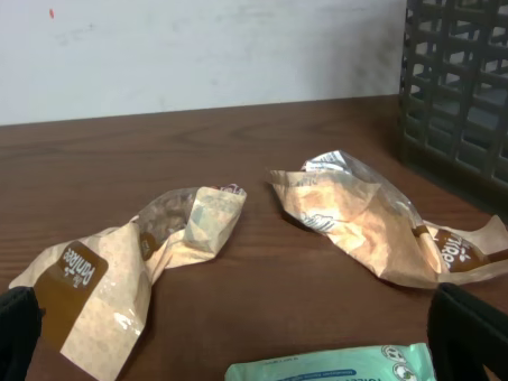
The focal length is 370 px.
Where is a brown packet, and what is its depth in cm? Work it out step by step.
Location: (92, 275)
Opposite edges: (50, 345), (178, 189)
Apparent size = sqrt((178 - 50)^2 + (345 - 189)^2) = 202 px
Physical size: about 14.9 cm
Depth = focal length * physical size / apparent size = 370 * 14.9 / 202 = 27.3 cm
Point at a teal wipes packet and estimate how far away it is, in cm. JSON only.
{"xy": [377, 363], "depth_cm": 20.1}
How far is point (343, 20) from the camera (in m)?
0.552
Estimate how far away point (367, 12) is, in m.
0.547
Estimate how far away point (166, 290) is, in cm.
30.5
